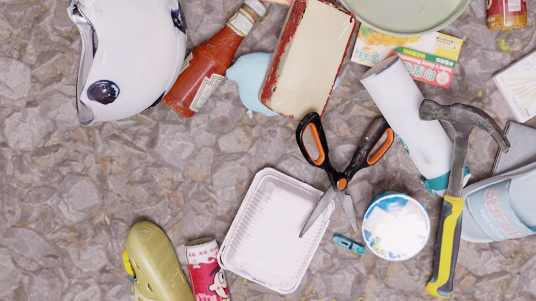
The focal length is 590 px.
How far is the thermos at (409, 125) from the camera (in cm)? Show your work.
Edges: (372, 67), (447, 188)
Actual size across the line of sight ≈ 21.3 cm
Apparent size = √((447 − 372)² + (188 − 67)²) = 142 px
Distance from the camera = focal length × actual size ÷ apparent size = 590 × 21.3 ÷ 142 = 88.5 cm
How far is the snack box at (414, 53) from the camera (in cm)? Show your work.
Edges: (357, 36), (455, 64)
Actual size across the line of sight ≈ 15.5 cm
Apparent size = √((455 − 357)² + (64 − 36)²) = 102 px
Distance from the camera = focal length × actual size ÷ apparent size = 590 × 15.5 ÷ 102 = 89.7 cm
